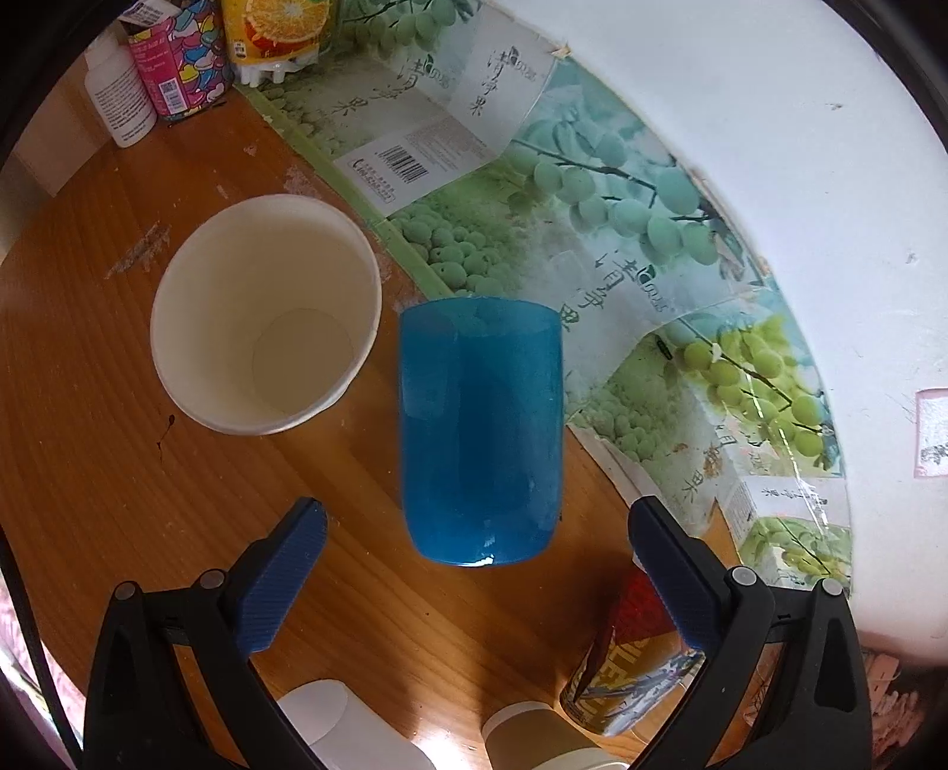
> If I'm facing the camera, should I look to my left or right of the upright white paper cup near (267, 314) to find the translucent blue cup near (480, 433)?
Left.
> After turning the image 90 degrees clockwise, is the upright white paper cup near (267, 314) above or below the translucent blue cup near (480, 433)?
Above.
